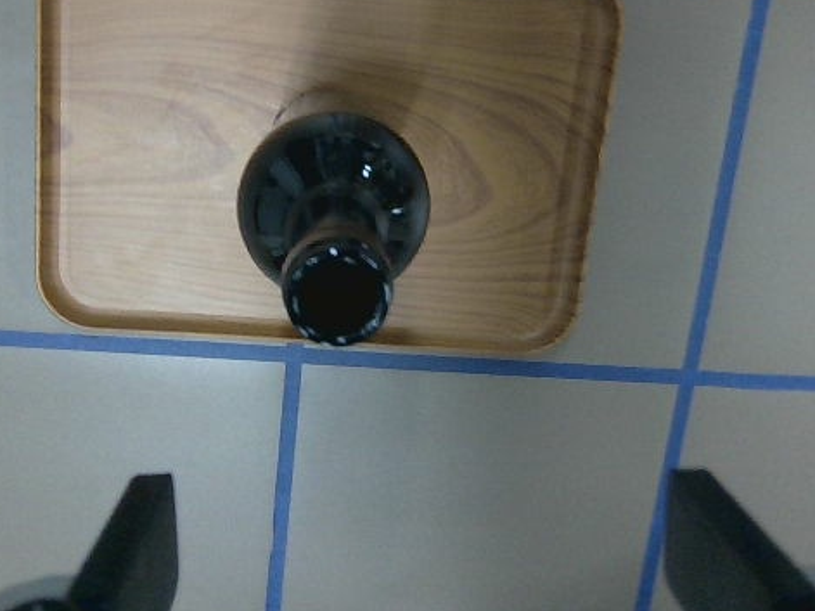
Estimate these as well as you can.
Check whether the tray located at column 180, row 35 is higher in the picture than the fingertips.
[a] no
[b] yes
b
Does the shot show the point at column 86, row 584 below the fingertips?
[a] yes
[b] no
a
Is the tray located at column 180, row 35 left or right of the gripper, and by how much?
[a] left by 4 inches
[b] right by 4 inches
a
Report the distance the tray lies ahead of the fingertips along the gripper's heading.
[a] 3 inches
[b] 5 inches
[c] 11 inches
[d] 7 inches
c
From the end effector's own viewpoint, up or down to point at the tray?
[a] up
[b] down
a
